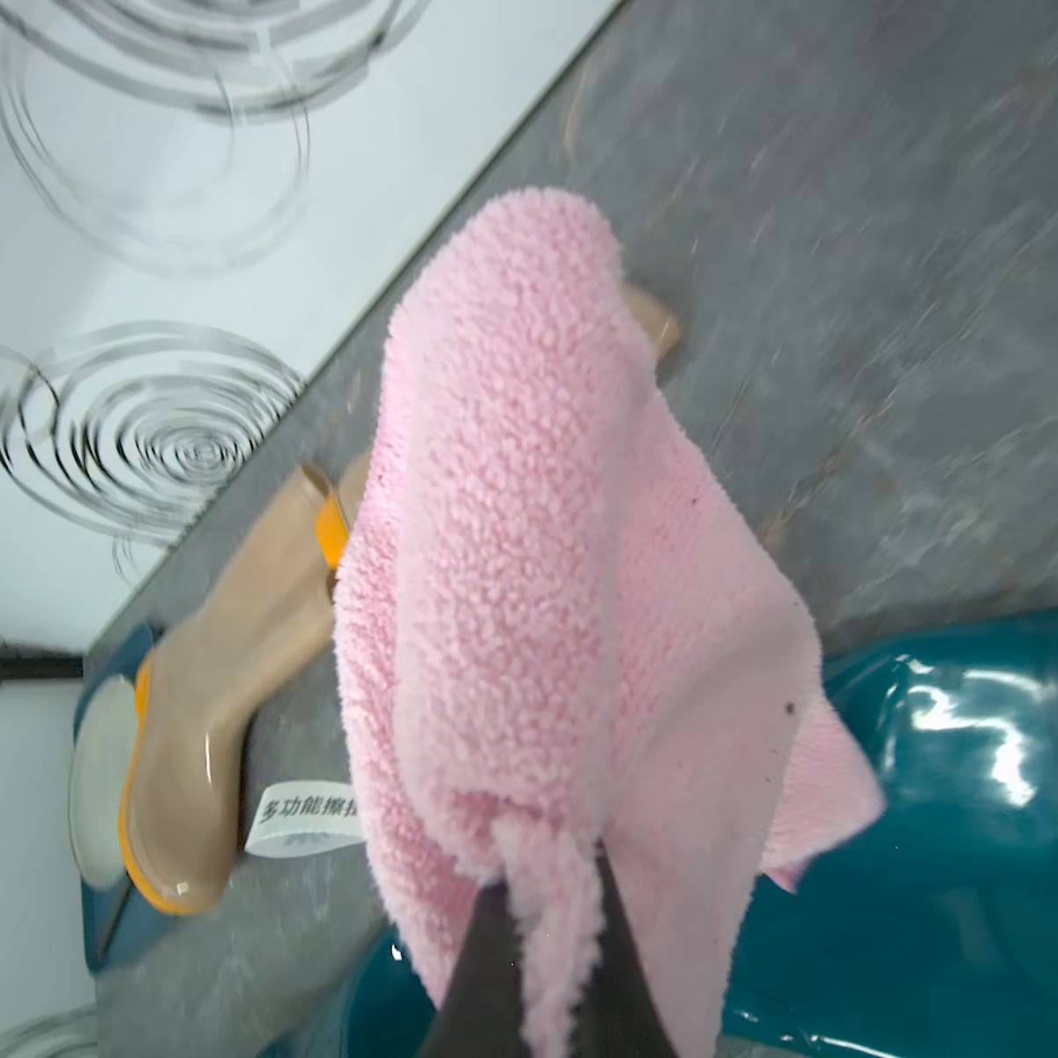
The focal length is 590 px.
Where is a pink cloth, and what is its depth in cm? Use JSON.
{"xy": [519, 526], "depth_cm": 8.1}
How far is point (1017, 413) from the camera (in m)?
0.262
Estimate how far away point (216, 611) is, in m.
0.557
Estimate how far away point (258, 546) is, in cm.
54.2
